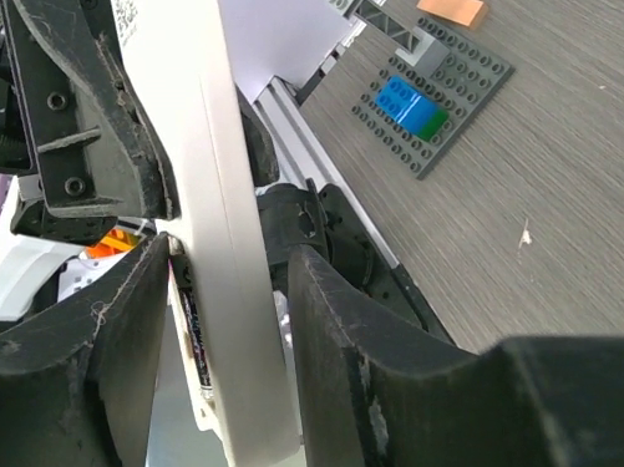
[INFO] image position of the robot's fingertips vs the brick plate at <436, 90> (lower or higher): lower
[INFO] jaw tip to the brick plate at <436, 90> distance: 0.431 meters
